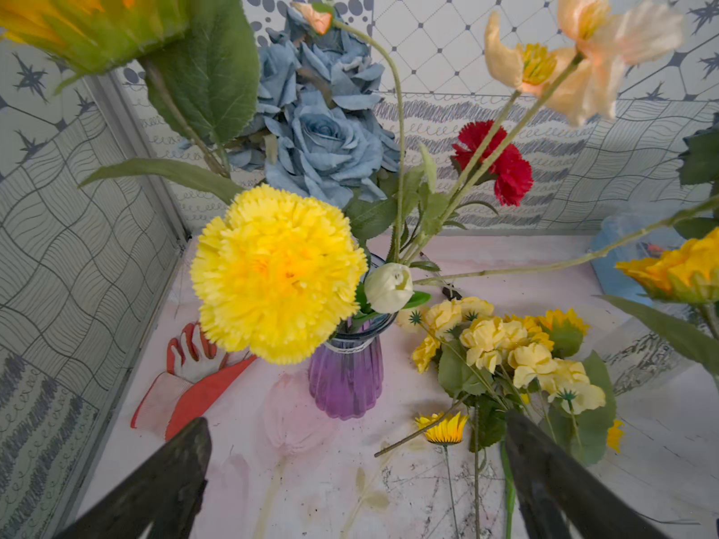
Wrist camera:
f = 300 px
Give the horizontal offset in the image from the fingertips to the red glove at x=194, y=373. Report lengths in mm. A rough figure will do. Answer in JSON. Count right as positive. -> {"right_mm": -234}
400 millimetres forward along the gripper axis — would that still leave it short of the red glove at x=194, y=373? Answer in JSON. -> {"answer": false}
